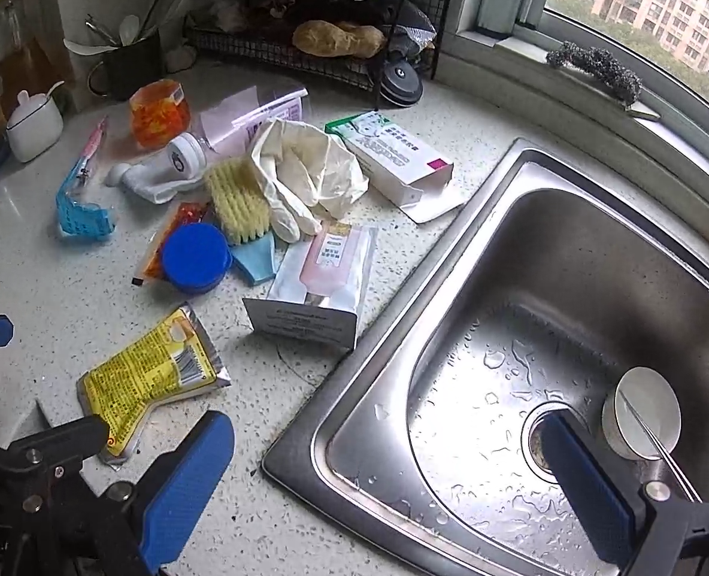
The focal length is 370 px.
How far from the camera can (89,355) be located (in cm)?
19.7

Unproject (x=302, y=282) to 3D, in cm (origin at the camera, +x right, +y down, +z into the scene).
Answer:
(-3.3, -0.4, 23.4)

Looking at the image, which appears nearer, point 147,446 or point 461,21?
point 147,446

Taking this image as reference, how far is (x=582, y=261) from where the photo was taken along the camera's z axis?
1.195 feet

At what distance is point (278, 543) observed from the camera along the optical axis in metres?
0.149

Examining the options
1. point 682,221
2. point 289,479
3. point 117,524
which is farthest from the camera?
point 682,221

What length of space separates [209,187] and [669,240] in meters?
0.462

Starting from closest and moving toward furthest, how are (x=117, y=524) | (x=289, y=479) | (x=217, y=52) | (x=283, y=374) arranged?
(x=117, y=524) → (x=289, y=479) → (x=283, y=374) → (x=217, y=52)

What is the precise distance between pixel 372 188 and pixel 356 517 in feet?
0.771

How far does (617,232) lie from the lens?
318mm

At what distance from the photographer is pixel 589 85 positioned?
0.311 metres

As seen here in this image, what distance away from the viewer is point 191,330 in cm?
20.8

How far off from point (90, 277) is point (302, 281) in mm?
173

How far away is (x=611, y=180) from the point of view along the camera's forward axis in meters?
0.345

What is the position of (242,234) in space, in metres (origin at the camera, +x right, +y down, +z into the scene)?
(-0.073, -0.035, 0.229)

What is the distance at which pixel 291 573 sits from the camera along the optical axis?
0.459 feet

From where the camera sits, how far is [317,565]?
14.3 cm

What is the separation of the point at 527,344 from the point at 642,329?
6.31 inches

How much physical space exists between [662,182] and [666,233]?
7.6cm

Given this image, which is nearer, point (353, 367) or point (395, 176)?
point (353, 367)

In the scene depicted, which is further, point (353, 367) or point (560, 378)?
point (560, 378)

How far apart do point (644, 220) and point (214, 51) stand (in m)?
0.612

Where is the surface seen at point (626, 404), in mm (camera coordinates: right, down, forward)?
(318, 135, 327)
